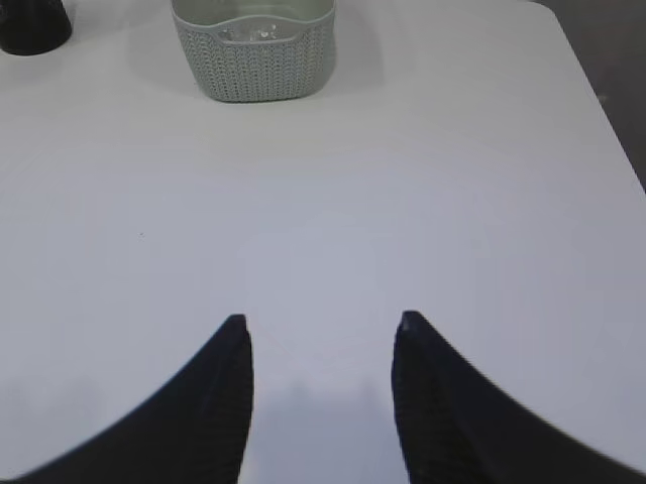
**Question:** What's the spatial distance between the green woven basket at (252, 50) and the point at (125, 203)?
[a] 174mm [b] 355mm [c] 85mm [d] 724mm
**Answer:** a

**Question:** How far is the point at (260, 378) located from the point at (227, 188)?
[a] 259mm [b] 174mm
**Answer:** b

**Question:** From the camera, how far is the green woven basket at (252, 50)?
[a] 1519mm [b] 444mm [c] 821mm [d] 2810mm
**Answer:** b

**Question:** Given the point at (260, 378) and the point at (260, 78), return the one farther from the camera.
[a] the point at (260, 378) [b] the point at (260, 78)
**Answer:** b

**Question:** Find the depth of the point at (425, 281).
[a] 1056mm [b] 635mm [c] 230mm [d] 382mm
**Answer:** d

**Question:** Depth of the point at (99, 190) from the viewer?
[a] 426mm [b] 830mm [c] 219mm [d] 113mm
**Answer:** a

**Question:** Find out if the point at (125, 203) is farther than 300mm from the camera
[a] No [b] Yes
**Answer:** b

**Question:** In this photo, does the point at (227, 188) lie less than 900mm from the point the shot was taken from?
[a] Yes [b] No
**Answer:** a

